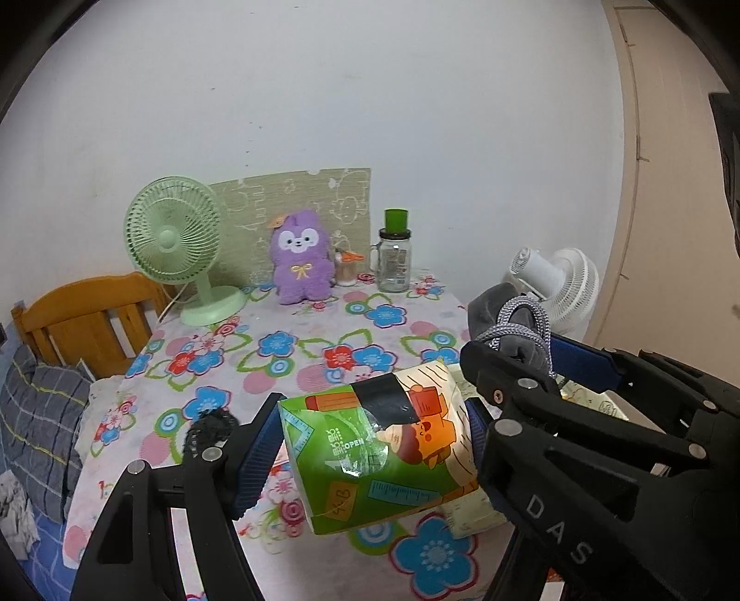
depth from camera for the surface at (134,248)
I need it in meters. Number only.
0.389
Please report the distance between the lens and the tissue pack. I need it in meters. Number only. If it isn't there, say "N/A".
0.093
Along the viewing direction, how far away is the surface at (201,348)? I need it in meters. Number only.
0.471
Where in the image do you see the purple plush, and how far from the camera (in meters)? If it isn't there, say "N/A".
(303,258), 0.595 m
